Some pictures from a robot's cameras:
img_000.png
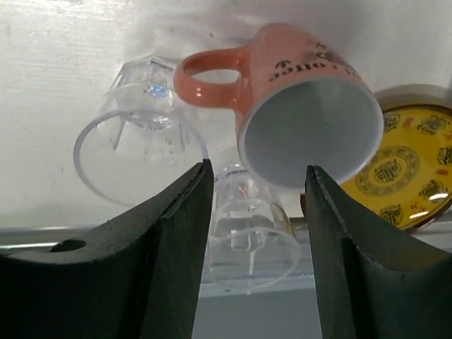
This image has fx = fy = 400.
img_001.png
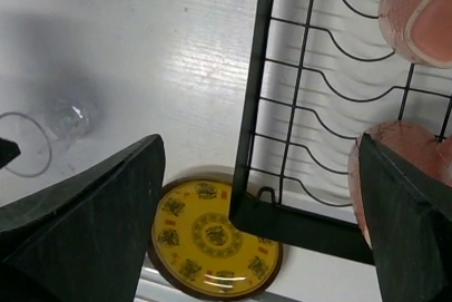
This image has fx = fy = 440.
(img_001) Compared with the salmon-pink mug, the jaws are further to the left in the image.
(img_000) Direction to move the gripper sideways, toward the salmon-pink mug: right.
